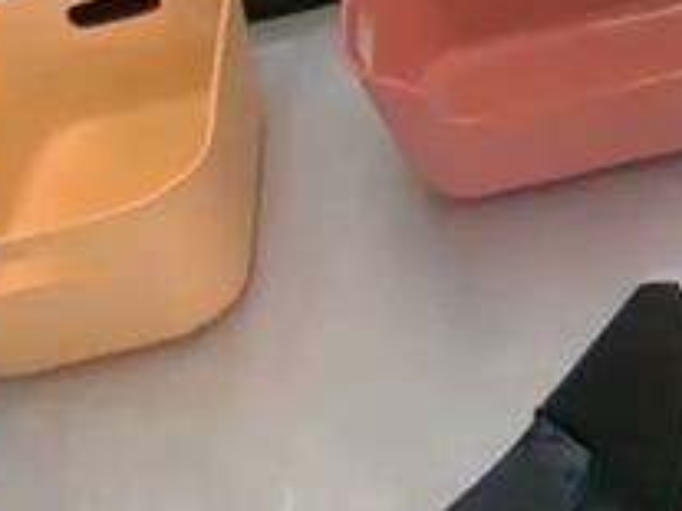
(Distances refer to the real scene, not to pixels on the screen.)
what is distance between pixel (673, 54) and pixel (594, 397)
Round it. Write numbers in words.
Forty-four centimetres

Estimate how far pixel (357, 196) lies from pixel (202, 354) in the physical scene. Round it. Write numbers in words.
Ten centimetres

pixel (74, 173) vs pixel (321, 281), which is further away
Pixel (74, 173)

I'm trying to tell which is farther from the camera, pixel (594, 397) or pixel (357, 196).
Pixel (357, 196)

